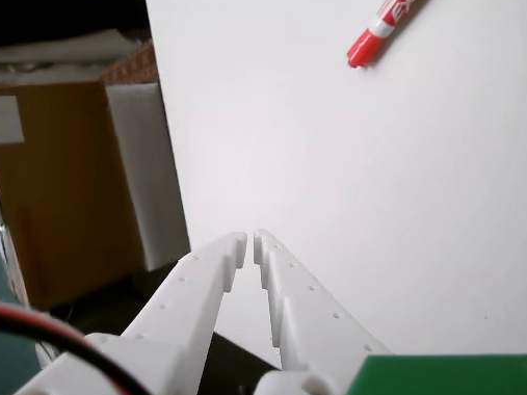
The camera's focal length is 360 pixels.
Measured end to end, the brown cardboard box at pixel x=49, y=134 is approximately 44.8 centimeters.
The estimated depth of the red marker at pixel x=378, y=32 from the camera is 24.5 centimeters.
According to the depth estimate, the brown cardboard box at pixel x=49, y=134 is 74.1 centimeters from the camera.
